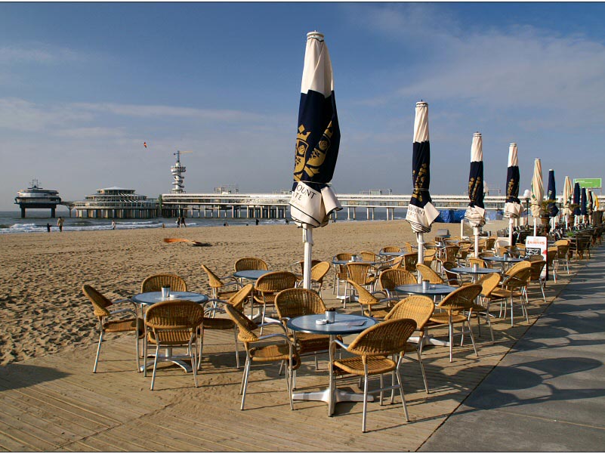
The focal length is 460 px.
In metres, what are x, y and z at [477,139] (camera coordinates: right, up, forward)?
(3.61, 1.81, 9.61)

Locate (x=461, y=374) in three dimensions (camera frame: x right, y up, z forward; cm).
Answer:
(151, -140, 441)

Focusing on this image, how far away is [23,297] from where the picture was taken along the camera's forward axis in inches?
328

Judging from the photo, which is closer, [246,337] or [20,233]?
[246,337]

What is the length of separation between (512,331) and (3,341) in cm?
637

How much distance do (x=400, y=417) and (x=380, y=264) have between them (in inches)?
180

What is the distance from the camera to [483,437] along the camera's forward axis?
3100 millimetres

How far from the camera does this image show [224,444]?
9.89 ft

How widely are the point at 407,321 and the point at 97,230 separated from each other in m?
39.0

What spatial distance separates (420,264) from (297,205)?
3.13 m

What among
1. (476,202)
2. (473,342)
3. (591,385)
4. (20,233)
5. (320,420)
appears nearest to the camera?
(320,420)

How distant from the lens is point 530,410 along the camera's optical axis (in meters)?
3.55

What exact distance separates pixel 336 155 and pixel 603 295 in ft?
21.1

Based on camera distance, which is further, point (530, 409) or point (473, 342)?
point (473, 342)

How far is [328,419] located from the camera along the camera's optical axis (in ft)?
11.3

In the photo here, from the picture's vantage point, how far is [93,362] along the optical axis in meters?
4.73

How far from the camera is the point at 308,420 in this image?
3426 mm

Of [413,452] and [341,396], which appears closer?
[413,452]

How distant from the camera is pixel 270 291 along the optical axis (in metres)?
5.84

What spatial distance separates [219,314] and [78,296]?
10.7ft

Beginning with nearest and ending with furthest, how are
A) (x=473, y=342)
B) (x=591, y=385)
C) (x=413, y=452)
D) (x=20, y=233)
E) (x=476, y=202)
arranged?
(x=413, y=452)
(x=591, y=385)
(x=473, y=342)
(x=476, y=202)
(x=20, y=233)

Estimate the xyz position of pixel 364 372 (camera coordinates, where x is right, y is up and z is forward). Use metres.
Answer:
(0.45, -1.06, 3.36)

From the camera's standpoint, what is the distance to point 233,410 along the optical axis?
358cm
